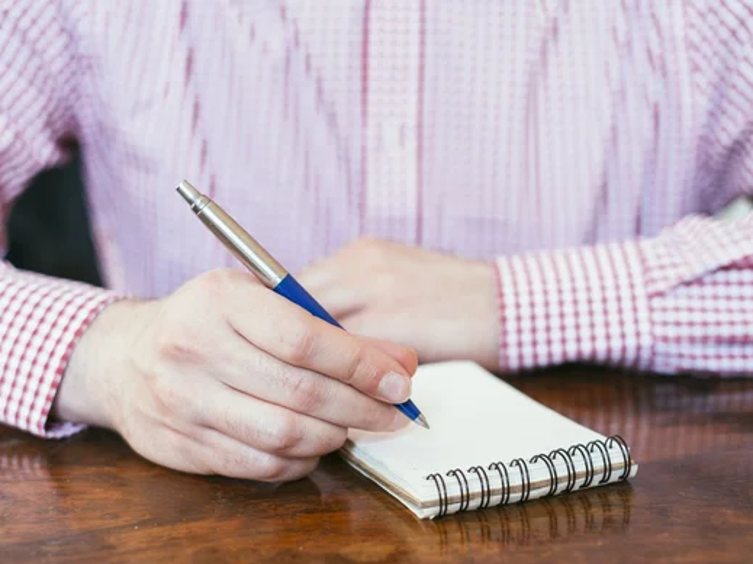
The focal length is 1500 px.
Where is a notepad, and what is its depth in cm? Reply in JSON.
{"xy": [483, 448], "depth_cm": 53.8}
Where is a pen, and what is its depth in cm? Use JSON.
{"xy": [264, 267], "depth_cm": 54.4}
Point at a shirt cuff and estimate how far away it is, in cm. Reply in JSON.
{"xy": [575, 308], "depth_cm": 67.3}
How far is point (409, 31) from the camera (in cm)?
79.7
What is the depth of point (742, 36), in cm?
75.5
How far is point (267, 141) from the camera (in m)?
0.81
